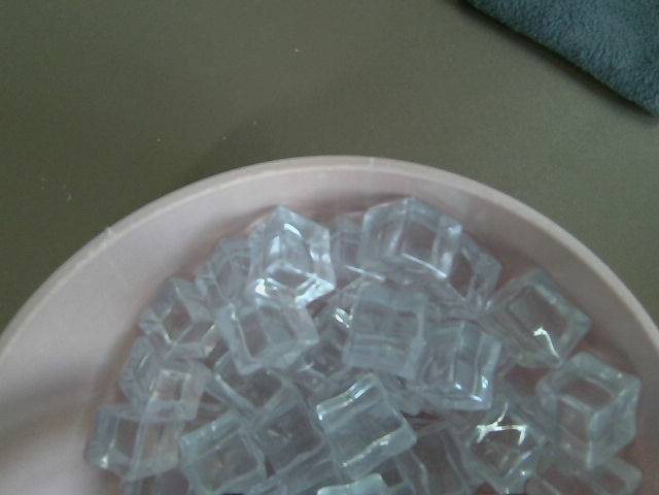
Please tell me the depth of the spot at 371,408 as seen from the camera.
about 16.8 cm
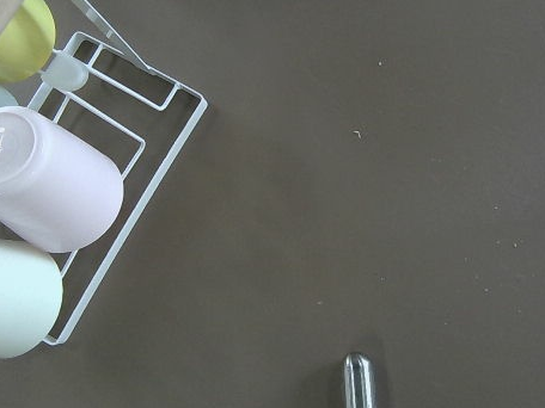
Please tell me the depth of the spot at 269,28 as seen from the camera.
about 47.2 cm
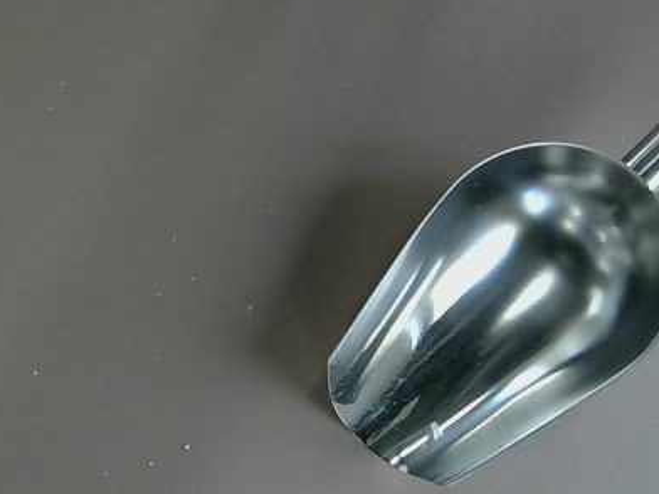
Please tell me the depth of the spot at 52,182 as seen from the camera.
about 32.9 cm
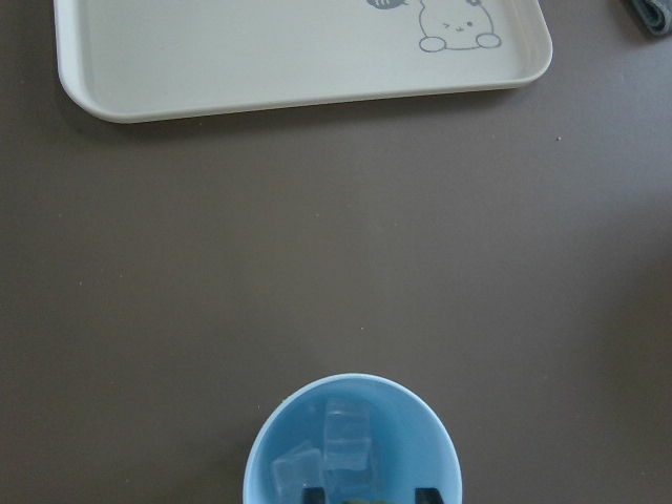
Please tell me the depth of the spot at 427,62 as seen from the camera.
about 31.9 cm
